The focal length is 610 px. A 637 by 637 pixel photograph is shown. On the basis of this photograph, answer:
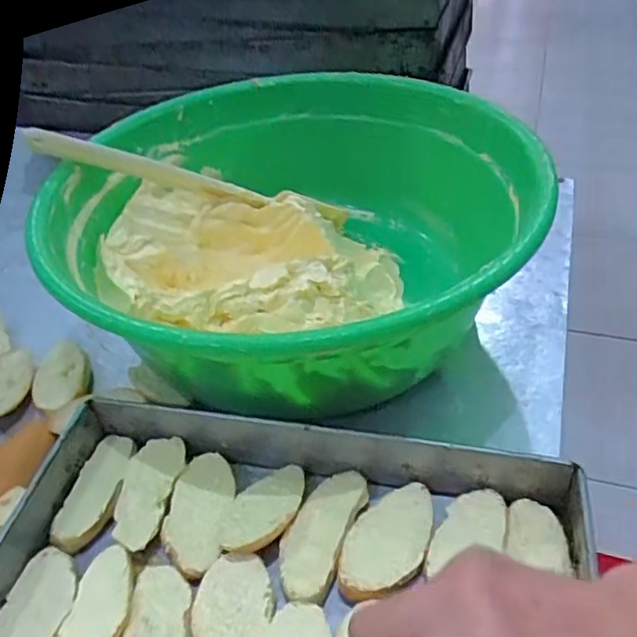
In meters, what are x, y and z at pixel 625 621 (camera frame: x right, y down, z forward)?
(0.112, 0.111, 0.222)

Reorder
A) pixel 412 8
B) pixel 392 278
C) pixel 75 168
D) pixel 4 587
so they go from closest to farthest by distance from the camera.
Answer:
pixel 4 587, pixel 75 168, pixel 392 278, pixel 412 8

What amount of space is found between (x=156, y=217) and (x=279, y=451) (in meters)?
0.29

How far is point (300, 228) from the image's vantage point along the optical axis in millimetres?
604

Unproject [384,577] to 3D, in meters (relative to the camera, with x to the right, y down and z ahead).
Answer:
(0.041, 0.162, 0.380)

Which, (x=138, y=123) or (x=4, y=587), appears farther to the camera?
(x=138, y=123)

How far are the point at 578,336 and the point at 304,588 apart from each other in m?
1.25

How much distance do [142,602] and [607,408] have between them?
133.0cm

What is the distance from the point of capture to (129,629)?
372 mm

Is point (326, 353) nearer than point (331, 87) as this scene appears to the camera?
Yes

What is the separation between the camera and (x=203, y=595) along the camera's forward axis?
0.38 meters

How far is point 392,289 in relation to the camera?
24.04 inches

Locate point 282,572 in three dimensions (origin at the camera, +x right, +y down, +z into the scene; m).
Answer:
(-0.023, 0.165, 0.395)

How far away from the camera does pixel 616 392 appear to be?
1.44m

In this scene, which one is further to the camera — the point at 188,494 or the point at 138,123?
the point at 138,123

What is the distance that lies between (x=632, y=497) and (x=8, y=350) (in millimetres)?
1085

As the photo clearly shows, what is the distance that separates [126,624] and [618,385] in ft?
4.41

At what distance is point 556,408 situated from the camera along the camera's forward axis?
1.629ft

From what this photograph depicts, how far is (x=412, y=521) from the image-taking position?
1.344 feet

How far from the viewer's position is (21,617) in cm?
37.7

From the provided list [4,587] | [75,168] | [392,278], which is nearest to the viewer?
[4,587]

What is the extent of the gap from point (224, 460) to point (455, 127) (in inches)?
15.52

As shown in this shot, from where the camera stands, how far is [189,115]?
68.2cm
